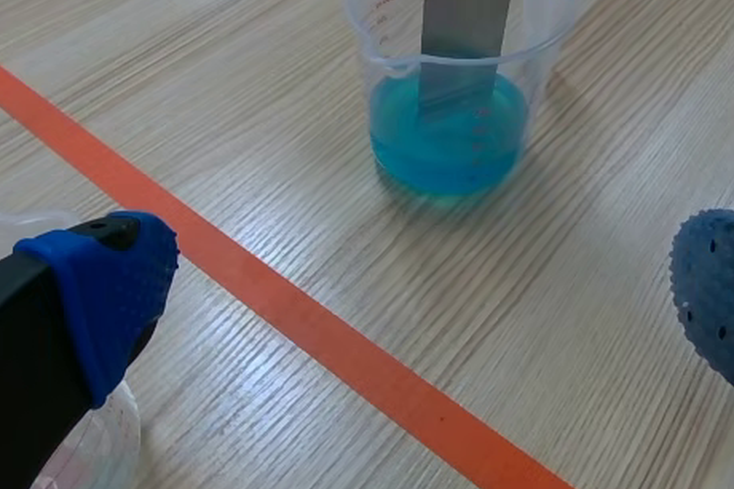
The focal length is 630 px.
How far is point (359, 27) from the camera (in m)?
0.248
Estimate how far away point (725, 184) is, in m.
0.293
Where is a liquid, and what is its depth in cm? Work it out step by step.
Location: (460, 151)
Opposite edges: (370, 133), (523, 136)
Apparent size = √((523 − 370)² + (136 − 133)²) = 153 px
Physical size ≈ 6.7 cm
Distance from the camera = focal length × physical size / apparent size = 630 × 6.7 / 153 = 27.6 cm
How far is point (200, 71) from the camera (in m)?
0.362
